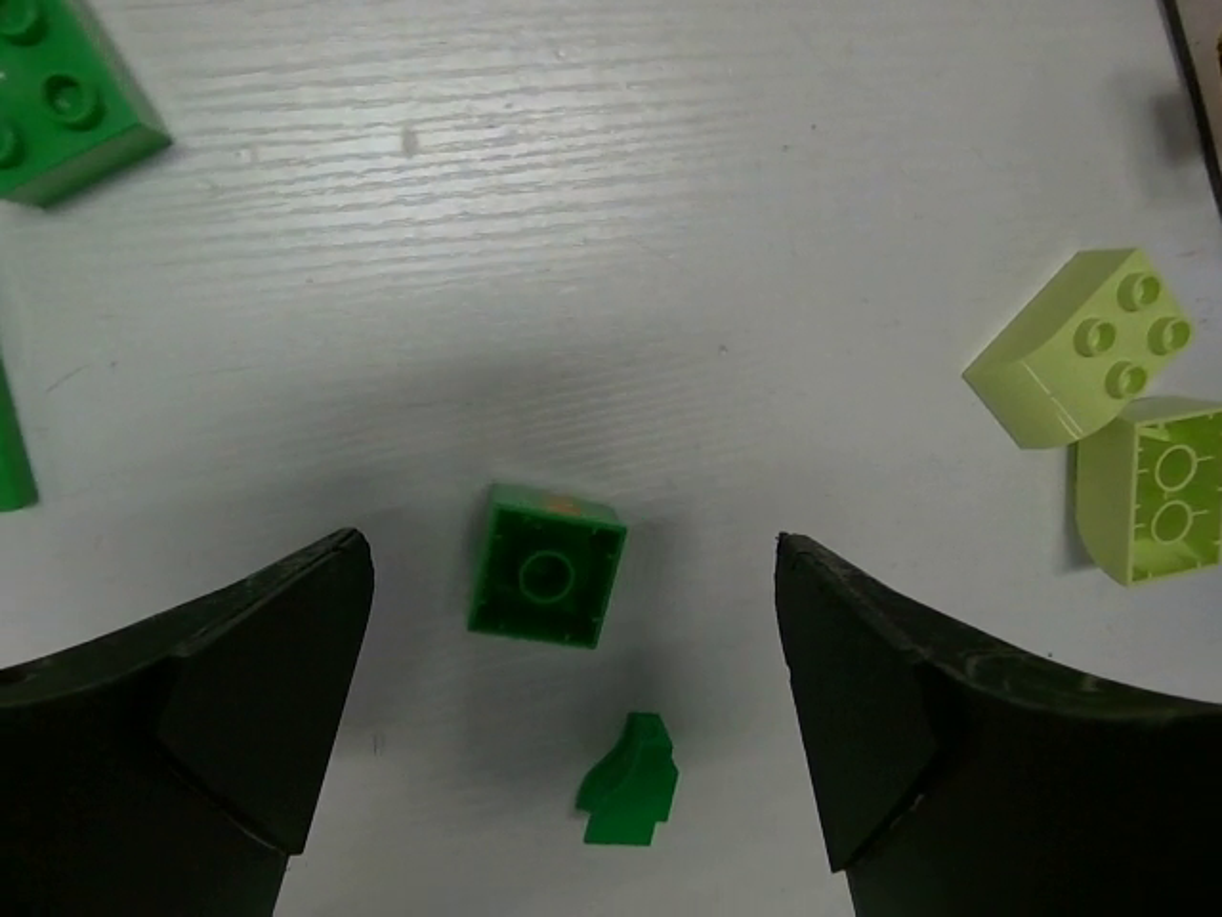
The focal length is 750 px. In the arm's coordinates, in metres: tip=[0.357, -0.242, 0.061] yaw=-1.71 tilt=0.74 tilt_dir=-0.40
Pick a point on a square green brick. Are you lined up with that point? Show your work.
Square green brick: pixel (554, 545)
Spot straight below the gripper: (549, 520)
Gap right in the image ≈ 0.001 m
Gap up in the image ≈ -0.007 m
Image right, in the arm's axes = (cos(yaw), sin(yaw)) = (cos(-1.71), sin(-1.71)) = (-0.139, -0.990)
Image up, in the arm's axes = (-sin(yaw), cos(yaw)) = (0.990, -0.139)
Move = gap right × image right + gap up × image up = 0.001 × (-0.139, -0.990) + (-0.007) × (0.990, -0.139) = (-0.007, 0.000) m
Goal = tip + move = (0.357, -0.242) + (-0.007, 0.000) = (0.350, -0.242) m
Length of the move = √((-0.007)² + 0.000²) = 0.007 m
Lined up (within 0.02 m)? 0.007 < 0.02, so yes
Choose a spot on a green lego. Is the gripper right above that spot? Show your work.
Green lego: pixel (1104, 325)
Spot straight below the gripper: (549, 520)
Gap right in the image ≈ 0.143 m
Gap up in the image ≈ 0.044 m
Image right, in the arm's axes = (cos(yaw), sin(yaw)) = (cos(-1.71), sin(-1.71)) = (-0.139, -0.990)
Image up, in the arm's axes = (-sin(yaw), cos(yaw)) = (0.990, -0.139)
Move = gap right × image right + gap up × image up = 0.143 × (-0.139, -0.990) + 0.044 × (0.990, -0.139) = (0.024, -0.148) m
Goal = tip + move = (0.357, -0.242) + (0.024, -0.148) = (0.381, -0.390) m
Length of the move = √(0.024² + (-0.148)²) = 0.150 m
Lined up (within 0.02 m)? 0.150 ≥ 0.02, so no
